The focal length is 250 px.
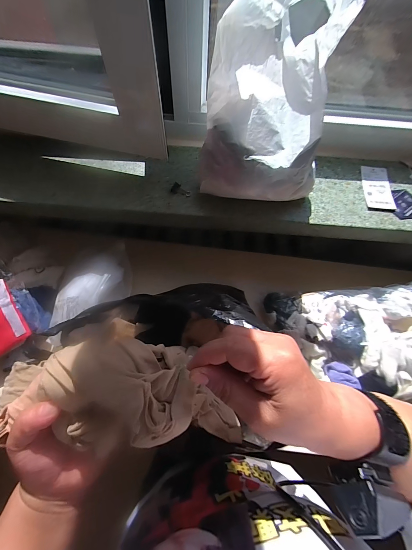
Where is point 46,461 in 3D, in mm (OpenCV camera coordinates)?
(-136, 159, 211)

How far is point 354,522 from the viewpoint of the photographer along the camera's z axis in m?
0.17

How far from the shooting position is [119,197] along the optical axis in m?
0.45

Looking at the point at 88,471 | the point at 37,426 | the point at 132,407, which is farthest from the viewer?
the point at 88,471

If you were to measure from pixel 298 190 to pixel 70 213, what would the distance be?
404 millimetres

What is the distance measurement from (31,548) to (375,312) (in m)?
0.53

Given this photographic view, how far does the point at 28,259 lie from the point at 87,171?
0.23m

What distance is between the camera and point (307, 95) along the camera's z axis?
30.4cm

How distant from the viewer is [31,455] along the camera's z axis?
0.20m

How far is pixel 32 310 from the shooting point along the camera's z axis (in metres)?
0.49

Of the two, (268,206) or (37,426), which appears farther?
(268,206)

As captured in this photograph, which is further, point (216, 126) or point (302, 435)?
point (216, 126)

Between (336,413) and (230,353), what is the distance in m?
0.10

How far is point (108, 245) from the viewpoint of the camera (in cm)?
50.9

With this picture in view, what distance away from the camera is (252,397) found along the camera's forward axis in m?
0.18

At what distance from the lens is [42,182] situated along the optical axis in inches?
18.09

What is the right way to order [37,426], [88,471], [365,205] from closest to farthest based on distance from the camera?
[37,426] < [88,471] < [365,205]

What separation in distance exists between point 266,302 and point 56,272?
1.522 ft

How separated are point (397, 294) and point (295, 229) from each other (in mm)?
227

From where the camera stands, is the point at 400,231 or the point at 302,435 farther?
the point at 400,231

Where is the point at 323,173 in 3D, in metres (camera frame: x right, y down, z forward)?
(0.233, -0.201, 0.492)

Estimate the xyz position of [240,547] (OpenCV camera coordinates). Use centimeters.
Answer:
(2.6, 20.8, 18.9)

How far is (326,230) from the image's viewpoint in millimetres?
463
